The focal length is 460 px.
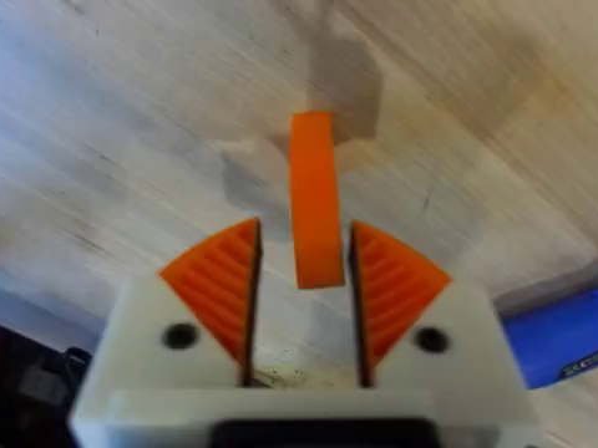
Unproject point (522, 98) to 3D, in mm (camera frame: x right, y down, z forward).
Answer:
(111, -62, 226)

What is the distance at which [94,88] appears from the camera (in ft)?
0.74

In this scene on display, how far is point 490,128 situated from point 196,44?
0.502 feet

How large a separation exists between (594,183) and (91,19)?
0.27 metres

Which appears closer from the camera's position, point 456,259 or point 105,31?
point 105,31

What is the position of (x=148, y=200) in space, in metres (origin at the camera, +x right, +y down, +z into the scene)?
(-0.087, -0.013, 0.265)

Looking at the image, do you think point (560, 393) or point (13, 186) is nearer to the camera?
point (13, 186)

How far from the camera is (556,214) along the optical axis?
267 millimetres

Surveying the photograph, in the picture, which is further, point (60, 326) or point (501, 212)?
point (60, 326)

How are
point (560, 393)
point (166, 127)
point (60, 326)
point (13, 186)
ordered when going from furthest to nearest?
1. point (560, 393)
2. point (60, 326)
3. point (13, 186)
4. point (166, 127)

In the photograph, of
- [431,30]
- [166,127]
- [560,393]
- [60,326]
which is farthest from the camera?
[560,393]

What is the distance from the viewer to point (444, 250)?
0.28 metres

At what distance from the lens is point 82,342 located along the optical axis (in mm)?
340

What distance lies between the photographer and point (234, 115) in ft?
0.76

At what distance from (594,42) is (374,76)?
102 mm

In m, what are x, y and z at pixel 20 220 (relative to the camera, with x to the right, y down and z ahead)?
(-0.168, -0.002, 0.275)

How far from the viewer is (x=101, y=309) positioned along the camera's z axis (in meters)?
0.32

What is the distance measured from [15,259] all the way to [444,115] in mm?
275

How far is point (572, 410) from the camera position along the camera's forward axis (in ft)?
1.26

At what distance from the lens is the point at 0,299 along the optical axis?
315mm

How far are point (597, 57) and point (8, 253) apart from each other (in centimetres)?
34.8

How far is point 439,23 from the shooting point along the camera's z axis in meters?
0.20

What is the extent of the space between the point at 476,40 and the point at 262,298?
0.658 feet
